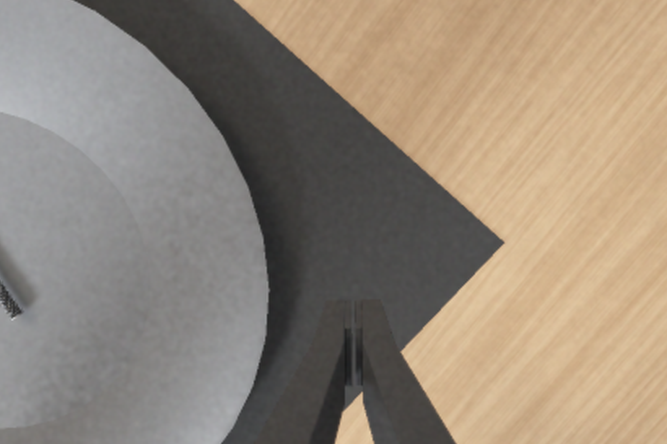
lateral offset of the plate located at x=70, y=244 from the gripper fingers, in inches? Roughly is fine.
left by 5 inches
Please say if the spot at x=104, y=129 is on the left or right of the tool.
left
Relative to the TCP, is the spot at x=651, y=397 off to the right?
yep
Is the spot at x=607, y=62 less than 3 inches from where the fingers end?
nope
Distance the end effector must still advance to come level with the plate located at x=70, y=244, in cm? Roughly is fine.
10 centimetres
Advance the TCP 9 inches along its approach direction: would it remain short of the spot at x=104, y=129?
nope
